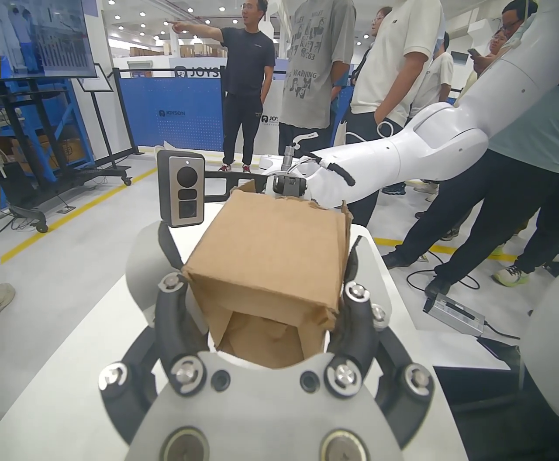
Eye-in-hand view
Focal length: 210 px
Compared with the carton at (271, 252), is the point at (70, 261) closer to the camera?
No

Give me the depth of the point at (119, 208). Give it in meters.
Roughly 1.826 m from the viewpoint.

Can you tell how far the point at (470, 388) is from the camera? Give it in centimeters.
It's 52.1 cm away.

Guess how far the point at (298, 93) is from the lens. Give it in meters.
Close to 1.230 m.

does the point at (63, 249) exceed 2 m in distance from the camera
No

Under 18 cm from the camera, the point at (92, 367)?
No

